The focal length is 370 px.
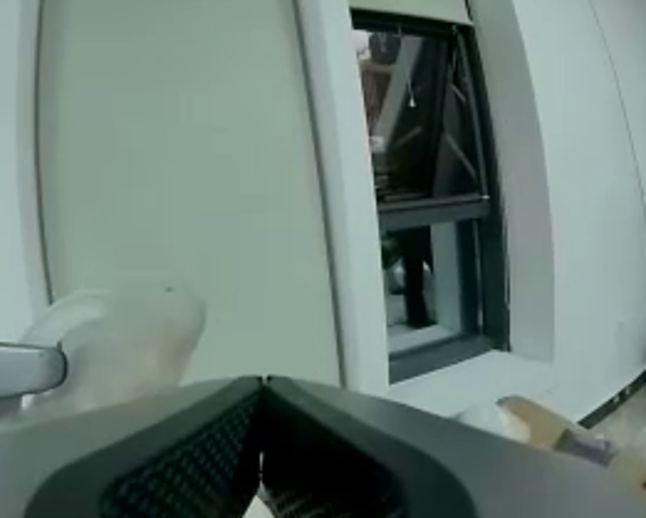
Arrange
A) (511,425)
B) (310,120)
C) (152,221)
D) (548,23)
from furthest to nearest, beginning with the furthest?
(548,23), (310,120), (152,221), (511,425)

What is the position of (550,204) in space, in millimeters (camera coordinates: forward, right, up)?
(1334, 871, 185)

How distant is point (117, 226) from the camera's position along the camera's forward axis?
3.081 ft

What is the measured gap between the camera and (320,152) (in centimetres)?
107.1

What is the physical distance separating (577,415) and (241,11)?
2144mm

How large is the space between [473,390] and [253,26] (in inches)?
58.12

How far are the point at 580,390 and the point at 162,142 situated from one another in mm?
1945

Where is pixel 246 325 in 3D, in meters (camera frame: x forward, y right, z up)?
(1.108, -0.226, -0.204)

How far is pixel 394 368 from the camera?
1.527 m

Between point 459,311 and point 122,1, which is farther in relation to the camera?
point 459,311

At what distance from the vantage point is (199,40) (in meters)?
0.972

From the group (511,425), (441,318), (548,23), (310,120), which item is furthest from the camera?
(441,318)

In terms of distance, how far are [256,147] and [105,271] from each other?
1.873 feet

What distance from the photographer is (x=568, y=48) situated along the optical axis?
4.490 ft

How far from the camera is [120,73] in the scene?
2.928 ft

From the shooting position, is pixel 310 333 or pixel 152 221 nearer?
pixel 152 221

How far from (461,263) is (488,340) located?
37.5cm

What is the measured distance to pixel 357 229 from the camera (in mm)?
1005

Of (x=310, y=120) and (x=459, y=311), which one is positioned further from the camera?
(x=459, y=311)

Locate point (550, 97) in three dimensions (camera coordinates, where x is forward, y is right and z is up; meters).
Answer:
(1.316, 0.927, 0.607)

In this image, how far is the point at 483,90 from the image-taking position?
1.474 m

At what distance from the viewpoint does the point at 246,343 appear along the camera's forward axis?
1112 millimetres

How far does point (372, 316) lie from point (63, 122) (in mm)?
1028
